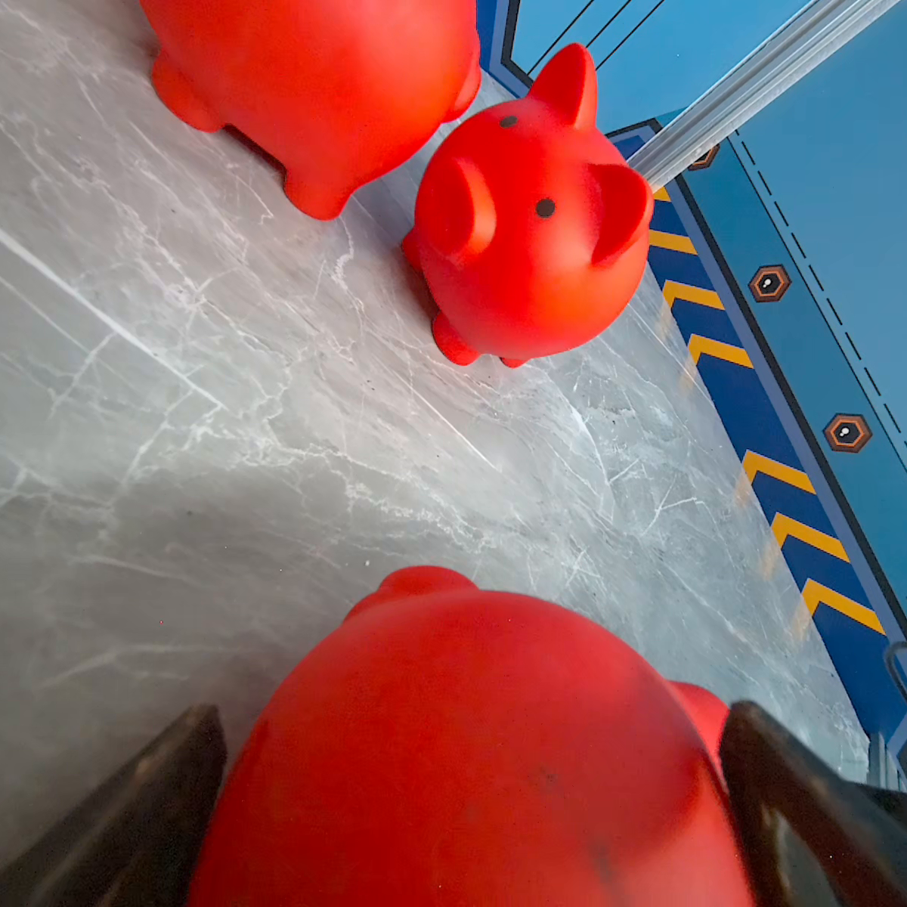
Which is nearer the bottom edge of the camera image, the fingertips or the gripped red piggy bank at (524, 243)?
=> The fingertips are closer to the bottom edge than the gripped red piggy bank at (524, 243).
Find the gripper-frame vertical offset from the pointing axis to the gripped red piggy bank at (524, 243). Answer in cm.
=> Move the gripper 6.6 cm up.
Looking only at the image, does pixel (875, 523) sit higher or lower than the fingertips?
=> In the image, pixel (875, 523) appears higher than the fingertips.
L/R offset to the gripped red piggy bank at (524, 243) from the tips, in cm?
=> From here, 1.8 cm to the right.
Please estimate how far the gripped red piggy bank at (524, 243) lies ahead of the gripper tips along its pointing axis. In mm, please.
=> About 139 mm along the axis.
